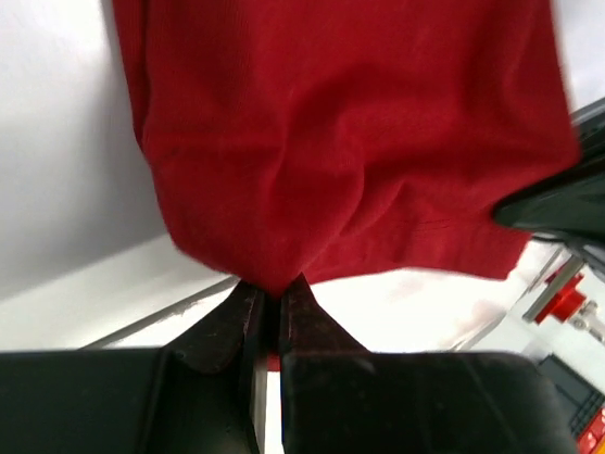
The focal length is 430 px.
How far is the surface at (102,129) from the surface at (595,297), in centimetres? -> 155.4 centimetres
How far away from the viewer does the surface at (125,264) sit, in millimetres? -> 146 millimetres
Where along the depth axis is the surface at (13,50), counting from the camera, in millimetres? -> 88 millimetres
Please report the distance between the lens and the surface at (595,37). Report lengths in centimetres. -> 29.4 centimetres
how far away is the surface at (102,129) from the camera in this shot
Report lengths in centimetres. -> 11.1 centimetres
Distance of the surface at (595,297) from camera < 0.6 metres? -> no
